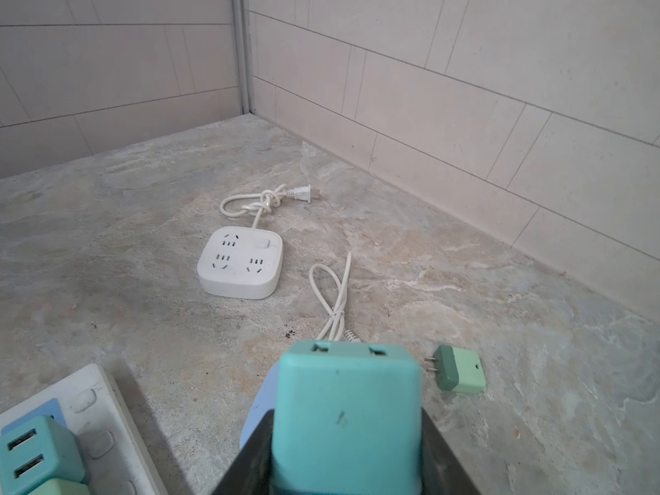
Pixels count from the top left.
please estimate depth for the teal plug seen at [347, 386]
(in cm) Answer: 7.2
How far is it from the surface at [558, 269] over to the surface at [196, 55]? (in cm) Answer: 86.4
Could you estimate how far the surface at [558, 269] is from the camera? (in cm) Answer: 48.9
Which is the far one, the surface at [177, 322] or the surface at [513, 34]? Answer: surface at [513, 34]
